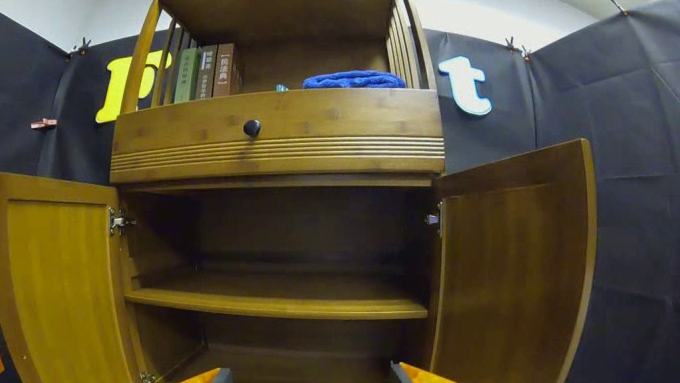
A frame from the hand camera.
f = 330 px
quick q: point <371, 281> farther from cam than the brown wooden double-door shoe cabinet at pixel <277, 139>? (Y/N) Y.
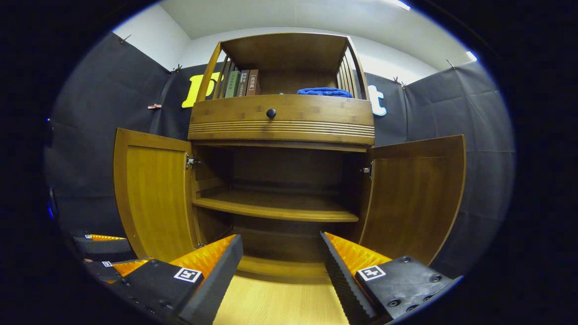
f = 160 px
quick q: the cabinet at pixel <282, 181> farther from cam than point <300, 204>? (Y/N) Y.
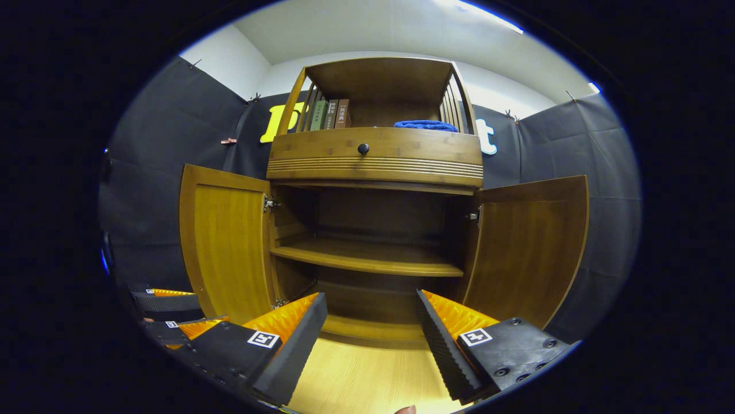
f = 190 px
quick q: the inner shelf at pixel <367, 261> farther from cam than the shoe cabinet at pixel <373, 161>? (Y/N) Y.
